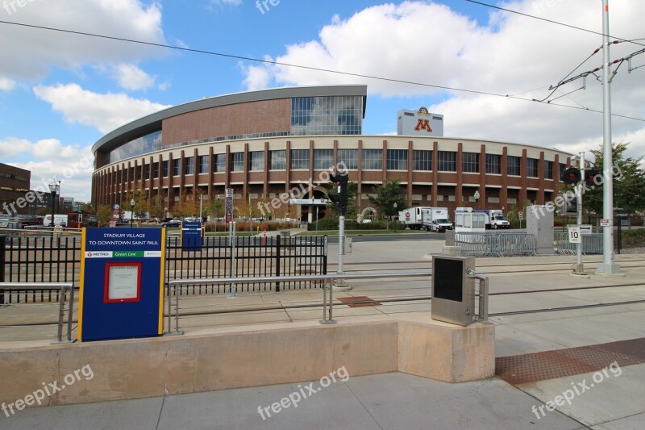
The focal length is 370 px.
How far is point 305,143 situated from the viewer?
6350 centimetres

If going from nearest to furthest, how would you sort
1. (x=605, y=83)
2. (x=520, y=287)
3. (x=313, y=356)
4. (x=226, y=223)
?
(x=313, y=356), (x=520, y=287), (x=605, y=83), (x=226, y=223)

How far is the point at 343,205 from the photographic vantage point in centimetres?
1095

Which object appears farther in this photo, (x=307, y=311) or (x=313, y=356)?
(x=307, y=311)

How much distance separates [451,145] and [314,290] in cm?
6009

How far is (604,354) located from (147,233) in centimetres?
635

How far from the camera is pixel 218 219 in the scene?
6038 centimetres

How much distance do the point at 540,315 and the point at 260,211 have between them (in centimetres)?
5256

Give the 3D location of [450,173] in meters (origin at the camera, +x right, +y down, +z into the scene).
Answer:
(22.08, -7.10, 63.97)

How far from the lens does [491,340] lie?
458cm

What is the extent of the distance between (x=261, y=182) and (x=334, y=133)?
16.3 m

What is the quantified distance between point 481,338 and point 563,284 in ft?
28.1

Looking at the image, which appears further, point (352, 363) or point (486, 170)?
point (486, 170)

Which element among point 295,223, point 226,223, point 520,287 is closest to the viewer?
point 520,287

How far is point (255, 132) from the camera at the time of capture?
70.4 m

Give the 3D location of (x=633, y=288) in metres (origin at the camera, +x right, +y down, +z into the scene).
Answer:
(9.20, 2.17, 10.96)

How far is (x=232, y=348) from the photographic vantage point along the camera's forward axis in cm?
420

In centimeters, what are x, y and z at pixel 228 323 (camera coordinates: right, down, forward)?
(-153, 176, 605)

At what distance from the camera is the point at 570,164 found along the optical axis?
7300cm

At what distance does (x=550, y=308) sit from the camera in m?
8.04

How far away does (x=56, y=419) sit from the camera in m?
3.50

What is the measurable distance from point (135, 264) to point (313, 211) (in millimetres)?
61254

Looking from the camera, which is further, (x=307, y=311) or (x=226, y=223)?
(x=226, y=223)
